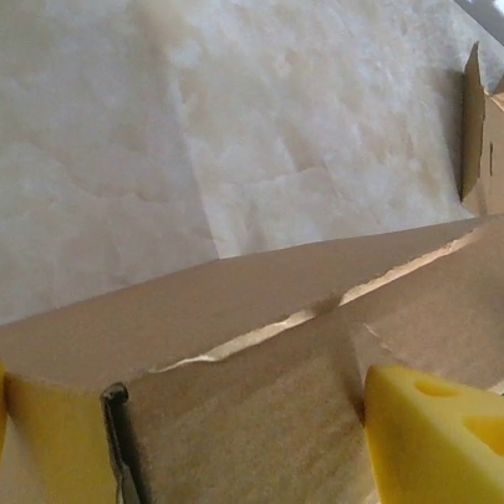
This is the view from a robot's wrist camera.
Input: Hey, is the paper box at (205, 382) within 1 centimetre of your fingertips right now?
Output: No
